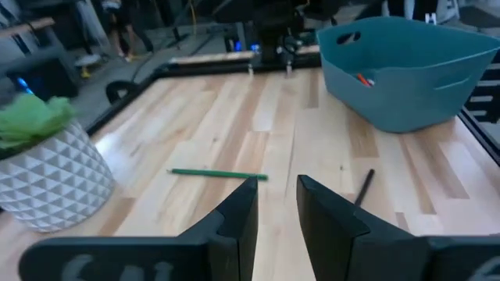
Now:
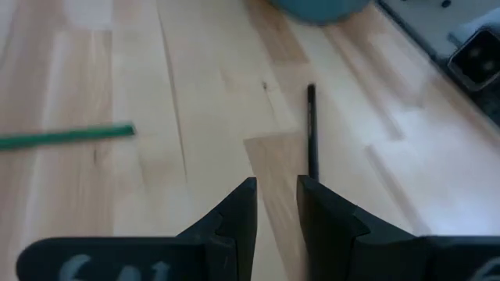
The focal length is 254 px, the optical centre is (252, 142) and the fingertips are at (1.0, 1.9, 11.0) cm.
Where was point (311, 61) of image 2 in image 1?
[380, 156]
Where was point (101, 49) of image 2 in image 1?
[262, 141]
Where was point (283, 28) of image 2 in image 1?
[369, 135]
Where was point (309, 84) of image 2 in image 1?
[371, 169]
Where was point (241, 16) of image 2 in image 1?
[342, 127]
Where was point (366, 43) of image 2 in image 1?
[435, 148]
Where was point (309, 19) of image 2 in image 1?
[388, 130]
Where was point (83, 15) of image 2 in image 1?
[259, 124]
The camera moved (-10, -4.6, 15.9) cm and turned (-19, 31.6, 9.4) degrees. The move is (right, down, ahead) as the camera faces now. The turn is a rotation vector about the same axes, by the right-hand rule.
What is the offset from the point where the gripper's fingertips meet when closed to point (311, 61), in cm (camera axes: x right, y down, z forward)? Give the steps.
Match in image 1: (380, 156)
Lens distortion: small
Corrected for the turn = (380, 156) rotated by (19, -31.6, -9.4) degrees = (226, 62)
Parallax in x = 226 - 311 = -85 px
Pixels from centre = 226 - 252 = -26 px
Depth = (focal length · move right - pixels from centre · move ahead) / parallax = (254 · (-10) - (-26) · 15.9) / (-85) = (-2540 - (-413.4)) / (-85) = -2126.6 / (-85) = 25.0 cm
Right of the camera = (x - centre x) · depth / focal length = (311 - 252) · 25.0 / 254 = 5.8 cm
Down from the camera = (y - centre y) · depth / focal length = (61 - 142) · 25.0 / 254 = -8.0 cm
From the fingertips = (right, down, depth) - fingertips = (5.8, -8.0, 25.0) - (1.0, 1.9, 11.0) = (4.8, -9.9, 14.0) cm
If I closed now, would that point be between the fingertips? no
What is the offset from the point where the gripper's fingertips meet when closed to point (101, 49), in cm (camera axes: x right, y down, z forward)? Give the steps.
Match in image 1: (262, 141)
Lens distortion: small
Corrected for the turn = (262, 141) rotated by (19, -31.6, -9.4) degrees = (95, 56)
Parallax in y = 56 - 49 = 7 px, too small to triangulate
Estimated depth ≈ 22.1 cm
Right of the camera ≈ -13.4 cm
Down from the camera ≈ -8.2 cm
From the fingertips = (right, down, depth) - fingertips = (-13.4, -8.2, 22.1) - (1.0, 1.9, 11.0) = (-14.4, -10.1, 11.1) cm
If I closed now, would that point be between the fingertips? no
